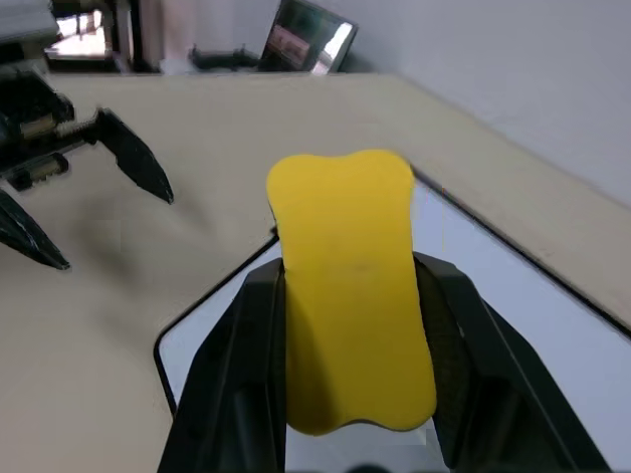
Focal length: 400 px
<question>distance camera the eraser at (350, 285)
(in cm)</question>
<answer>8.8 cm</answer>
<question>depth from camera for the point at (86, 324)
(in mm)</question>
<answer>253 mm</answer>
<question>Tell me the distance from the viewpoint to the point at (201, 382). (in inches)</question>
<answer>2.5 in</answer>
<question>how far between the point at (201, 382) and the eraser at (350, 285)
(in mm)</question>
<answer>38 mm</answer>
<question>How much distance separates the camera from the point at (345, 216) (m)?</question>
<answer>0.091 m</answer>
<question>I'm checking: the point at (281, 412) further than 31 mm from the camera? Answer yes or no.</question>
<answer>yes</answer>
